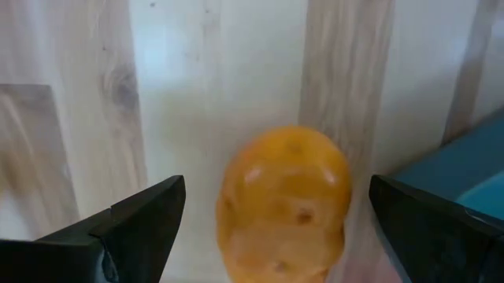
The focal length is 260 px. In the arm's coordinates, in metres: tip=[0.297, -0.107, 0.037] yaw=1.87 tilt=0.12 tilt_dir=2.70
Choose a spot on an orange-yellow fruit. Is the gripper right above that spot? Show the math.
Orange-yellow fruit: at (285, 200)
Where the gripper would land: (277, 189)
Offset right in the image ≈ 0.001 m
Offset up in the image ≈ 0.001 m
Image right, in the arm's axes = (cos(yaw), sin(yaw)) = (cos(1.87), sin(1.87)) = (-0.295, 0.956)
Image up, in the arm's axes = (-sin(yaw), cos(yaw)) = (-0.956, -0.295)
Move = offset right × image right + offset up × image up = 0.001 × (-0.295, 0.956) + 0.001 × (-0.956, -0.295) = (-0.001, 0.001) m
Target = tip + move = (0.297, -0.107) + (-0.001, 0.001) = (0.296, -0.106) m
Distance to move = √((-0.001)² + 0.001²) = 0.001 m
Lined up (within 0.02 m)? 0.001 < 0.02, so yes
